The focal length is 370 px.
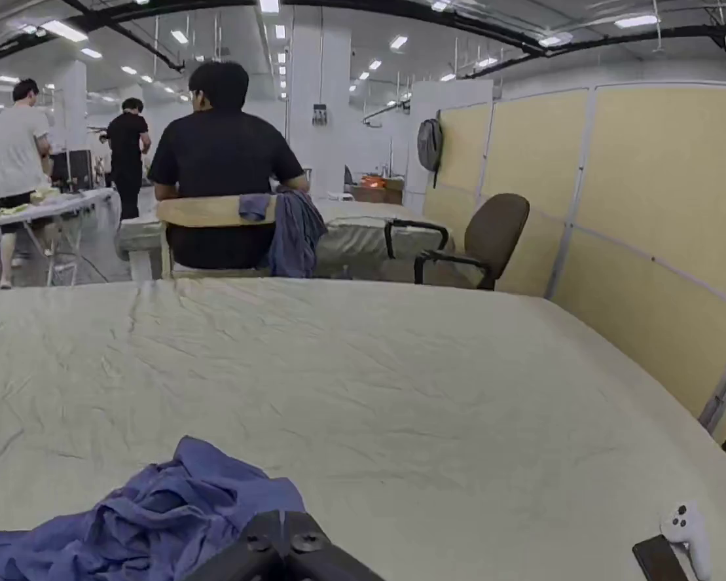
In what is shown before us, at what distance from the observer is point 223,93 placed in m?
1.195

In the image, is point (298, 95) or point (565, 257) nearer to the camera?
point (565, 257)

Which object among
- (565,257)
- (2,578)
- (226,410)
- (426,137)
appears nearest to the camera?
(2,578)

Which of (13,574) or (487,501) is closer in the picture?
(13,574)

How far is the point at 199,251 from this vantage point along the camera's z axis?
3.961 ft

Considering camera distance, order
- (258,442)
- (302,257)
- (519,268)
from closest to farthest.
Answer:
(258,442), (302,257), (519,268)

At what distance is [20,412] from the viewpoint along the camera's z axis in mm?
389

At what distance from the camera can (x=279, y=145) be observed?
130.1cm

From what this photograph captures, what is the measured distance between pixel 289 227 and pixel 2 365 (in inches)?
36.83

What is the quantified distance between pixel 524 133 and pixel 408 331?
1734mm

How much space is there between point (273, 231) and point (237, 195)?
0.177 meters

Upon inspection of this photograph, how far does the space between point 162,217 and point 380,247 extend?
1.238 metres

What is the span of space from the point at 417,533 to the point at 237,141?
1.246 metres

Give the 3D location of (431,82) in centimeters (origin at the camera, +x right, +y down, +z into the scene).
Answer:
(74.7, -207.9, 338.7)

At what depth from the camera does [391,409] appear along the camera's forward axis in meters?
0.557

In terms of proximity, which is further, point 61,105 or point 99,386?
point 61,105

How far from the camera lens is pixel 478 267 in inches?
53.69

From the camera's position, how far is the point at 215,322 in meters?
0.760

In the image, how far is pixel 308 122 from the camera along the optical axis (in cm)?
607.6

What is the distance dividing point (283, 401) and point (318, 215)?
0.932 m

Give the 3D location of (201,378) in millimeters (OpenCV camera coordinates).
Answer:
(-267, 144, 562)

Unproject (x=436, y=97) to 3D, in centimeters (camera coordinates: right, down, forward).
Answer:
(76.9, -186.0, 332.3)

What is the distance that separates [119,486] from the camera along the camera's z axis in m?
0.328
